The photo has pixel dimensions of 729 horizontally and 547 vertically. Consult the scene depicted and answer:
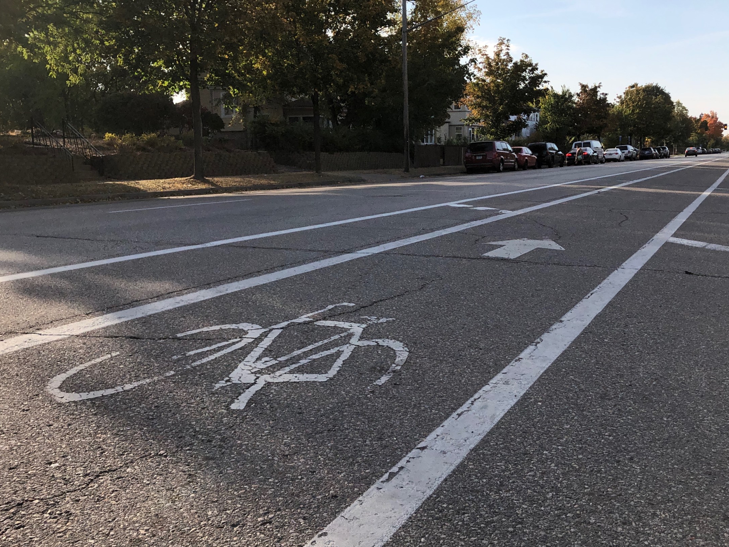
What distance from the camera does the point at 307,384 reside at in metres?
3.66

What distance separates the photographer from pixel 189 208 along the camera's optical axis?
13.5 m

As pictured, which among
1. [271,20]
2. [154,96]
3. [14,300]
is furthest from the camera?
[154,96]

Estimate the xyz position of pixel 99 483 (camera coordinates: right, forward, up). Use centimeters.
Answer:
(-100, 265, -79)

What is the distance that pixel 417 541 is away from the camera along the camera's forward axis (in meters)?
2.30

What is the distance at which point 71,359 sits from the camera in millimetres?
4023

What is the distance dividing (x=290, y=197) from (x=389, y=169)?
23.7m

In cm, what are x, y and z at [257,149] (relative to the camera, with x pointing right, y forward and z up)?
(-554, 3636, 643)

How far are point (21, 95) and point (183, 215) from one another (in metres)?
35.4

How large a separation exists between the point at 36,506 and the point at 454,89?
40.0 meters

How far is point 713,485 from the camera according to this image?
266 cm

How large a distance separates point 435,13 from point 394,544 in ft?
140

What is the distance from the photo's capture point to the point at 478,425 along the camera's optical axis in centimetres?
315

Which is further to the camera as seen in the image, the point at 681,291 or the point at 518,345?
the point at 681,291

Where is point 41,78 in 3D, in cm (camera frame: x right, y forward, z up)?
(-1921, 4183, 1158)

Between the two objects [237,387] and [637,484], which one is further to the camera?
[237,387]

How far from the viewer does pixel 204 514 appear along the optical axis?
244 centimetres

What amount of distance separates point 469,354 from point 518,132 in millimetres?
52185

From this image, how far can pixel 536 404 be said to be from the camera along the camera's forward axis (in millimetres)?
3395

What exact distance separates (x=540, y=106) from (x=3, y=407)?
72.4 metres

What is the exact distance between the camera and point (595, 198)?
49.9 feet

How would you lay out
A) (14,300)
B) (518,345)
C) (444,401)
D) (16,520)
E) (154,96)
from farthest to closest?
(154,96)
(14,300)
(518,345)
(444,401)
(16,520)

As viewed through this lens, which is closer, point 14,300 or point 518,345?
point 518,345
